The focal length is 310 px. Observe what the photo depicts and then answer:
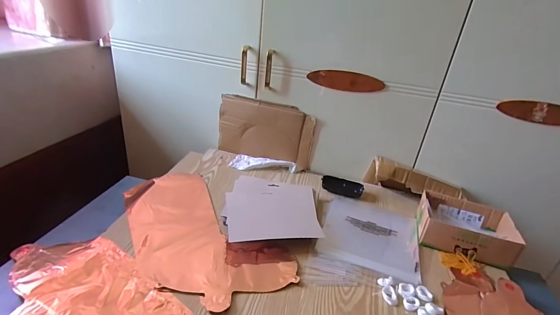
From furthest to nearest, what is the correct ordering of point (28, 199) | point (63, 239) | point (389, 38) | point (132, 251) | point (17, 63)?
point (28, 199), point (17, 63), point (389, 38), point (63, 239), point (132, 251)

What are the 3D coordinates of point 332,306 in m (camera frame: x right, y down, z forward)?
(0.088, 0.250, 0.517)

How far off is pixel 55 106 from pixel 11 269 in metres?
0.63

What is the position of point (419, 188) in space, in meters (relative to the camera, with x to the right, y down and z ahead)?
(0.368, 0.082, 0.813)

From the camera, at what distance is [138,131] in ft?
3.62

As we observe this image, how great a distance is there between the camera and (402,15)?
27.80 inches

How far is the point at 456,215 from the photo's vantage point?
2.424 ft

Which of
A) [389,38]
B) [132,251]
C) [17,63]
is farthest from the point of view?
[17,63]

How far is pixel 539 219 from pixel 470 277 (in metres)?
0.50

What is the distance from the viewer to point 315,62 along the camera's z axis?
2.641 feet

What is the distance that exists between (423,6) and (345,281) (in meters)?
0.61

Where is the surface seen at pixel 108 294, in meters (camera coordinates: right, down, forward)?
(-0.273, 0.218, 0.490)

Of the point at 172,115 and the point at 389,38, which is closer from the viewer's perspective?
the point at 389,38

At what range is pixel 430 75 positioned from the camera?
755 mm

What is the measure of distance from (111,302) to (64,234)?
0.26 meters

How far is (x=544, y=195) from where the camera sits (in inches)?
34.47

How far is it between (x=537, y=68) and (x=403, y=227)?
0.49 m

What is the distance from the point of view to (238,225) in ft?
2.12

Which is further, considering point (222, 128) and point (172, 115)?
point (172, 115)

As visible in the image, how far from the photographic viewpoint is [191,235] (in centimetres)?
62.7

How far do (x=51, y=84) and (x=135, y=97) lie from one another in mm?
237

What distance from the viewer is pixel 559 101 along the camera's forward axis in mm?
718
